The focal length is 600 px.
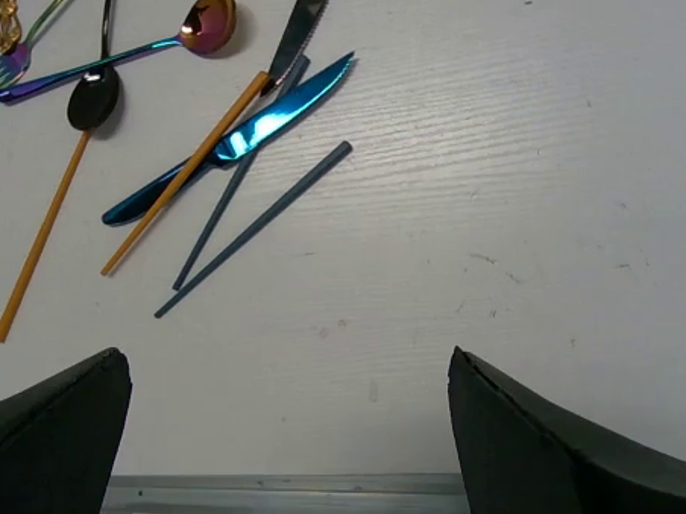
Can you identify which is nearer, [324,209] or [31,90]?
[324,209]

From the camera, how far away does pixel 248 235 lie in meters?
0.420

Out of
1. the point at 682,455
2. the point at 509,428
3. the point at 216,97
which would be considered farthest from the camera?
the point at 216,97

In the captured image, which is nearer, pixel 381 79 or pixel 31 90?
pixel 381 79

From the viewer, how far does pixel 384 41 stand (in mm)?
404

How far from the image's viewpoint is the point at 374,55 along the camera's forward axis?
40.6 centimetres

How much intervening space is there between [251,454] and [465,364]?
32.1 centimetres

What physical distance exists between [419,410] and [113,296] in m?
0.242

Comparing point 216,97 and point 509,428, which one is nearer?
point 509,428

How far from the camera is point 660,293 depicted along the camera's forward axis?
14.68 inches

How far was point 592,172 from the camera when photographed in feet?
1.248

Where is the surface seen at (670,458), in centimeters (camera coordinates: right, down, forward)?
(4.6, 2.9, 8.4)

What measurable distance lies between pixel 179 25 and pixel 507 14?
8.87 inches

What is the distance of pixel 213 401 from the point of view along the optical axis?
0.426 m

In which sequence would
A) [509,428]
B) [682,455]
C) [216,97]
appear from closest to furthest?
[509,428], [682,455], [216,97]

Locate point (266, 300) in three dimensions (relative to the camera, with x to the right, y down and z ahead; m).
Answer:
(-0.054, 0.031, 0.419)

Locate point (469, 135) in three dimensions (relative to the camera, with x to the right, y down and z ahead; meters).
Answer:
(0.081, -0.078, 0.394)

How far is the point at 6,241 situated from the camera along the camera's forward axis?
18.08 inches

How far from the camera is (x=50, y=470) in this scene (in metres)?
0.100

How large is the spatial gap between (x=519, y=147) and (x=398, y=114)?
81 mm

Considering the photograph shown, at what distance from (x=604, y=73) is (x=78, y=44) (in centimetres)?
36.9

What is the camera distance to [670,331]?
1.219 feet

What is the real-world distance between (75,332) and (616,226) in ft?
1.285
